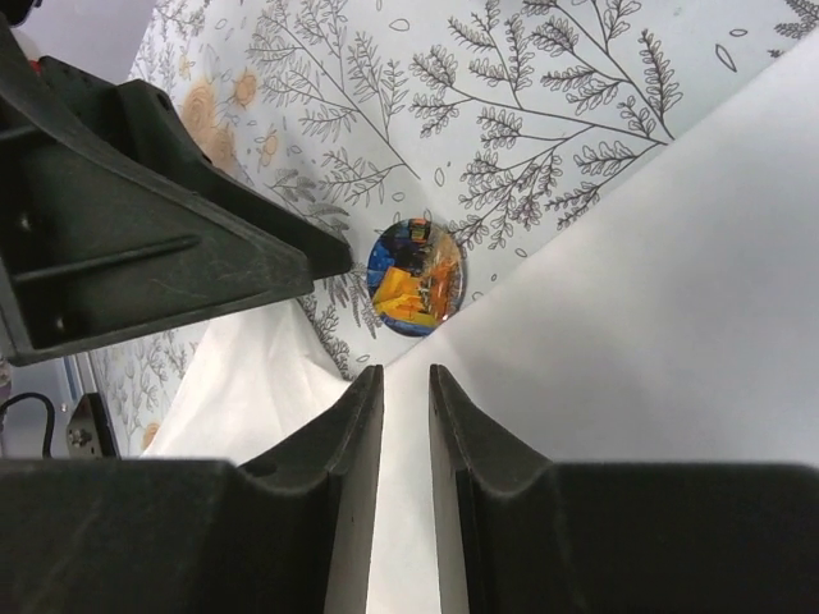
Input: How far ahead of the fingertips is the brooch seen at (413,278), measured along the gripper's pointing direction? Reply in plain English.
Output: The brooch seen at (413,278) is 4.9 cm ahead.
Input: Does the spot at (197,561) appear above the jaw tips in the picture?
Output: No.
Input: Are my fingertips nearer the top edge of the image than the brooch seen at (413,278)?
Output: No.
